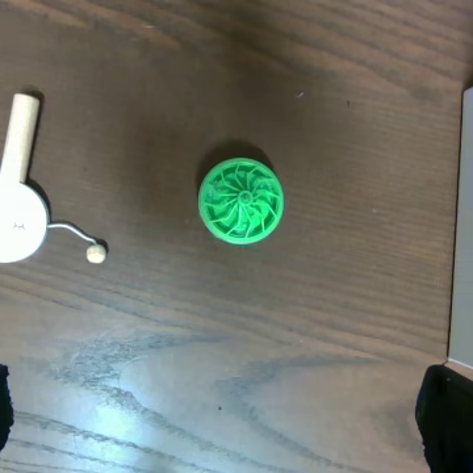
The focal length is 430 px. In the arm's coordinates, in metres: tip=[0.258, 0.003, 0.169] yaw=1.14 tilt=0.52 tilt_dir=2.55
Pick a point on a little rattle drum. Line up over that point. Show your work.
Little rattle drum: pixel (4, 214)
Spot straight below the gripper: (179, 305)
Gap right in the image ≈ -0.108 m
Gap up in the image ≈ 0.055 m
Image right, in the arm's axes = (cos(yaw), sin(yaw)) = (cos(1.14), sin(1.14)) = (0.418, 0.909)
Image up, in the arm's axes = (-sin(yaw), cos(yaw)) = (-0.909, 0.418)
Move = gap right · image right + gap up · image up = -0.108 · (0.418, 0.909) + 0.055 · (-0.909, 0.418) = (-0.095, -0.075) m
Target = tip + move = (0.258, 0.003) + (-0.095, -0.075) = (0.163, -0.072) m
Length of the move = √((-0.095)² + (-0.075)²) = 0.121 m
Lined up to begin with (within 0.02 m)? 0.121 ≥ 0.02, so no
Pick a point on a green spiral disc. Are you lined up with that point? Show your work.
Green spiral disc: pixel (241, 192)
Spot straight below the gripper: (179, 305)
Gap right in the image ≈ 0.034 m
Gap up in the image ≈ 0.070 m
Image right, in the arm's axes = (cos(yaw), sin(yaw)) = (cos(1.14), sin(1.14)) = (0.418, 0.909)
Image up, in the arm's axes = (-sin(yaw), cos(yaw)) = (-0.909, 0.418)
Move = gap right · image right + gap up · image up = 0.034 · (0.418, 0.909) + 0.070 · (-0.909, 0.418) = (-0.049, 0.060) m
Target = tip + move = (0.258, 0.003) + (-0.049, 0.060) = (0.209, 0.063) m
Length of the move = √((-0.049)² + 0.060²) = 0.077 m
Lined up (within 0.02 m)? 0.077 ≥ 0.02, so no
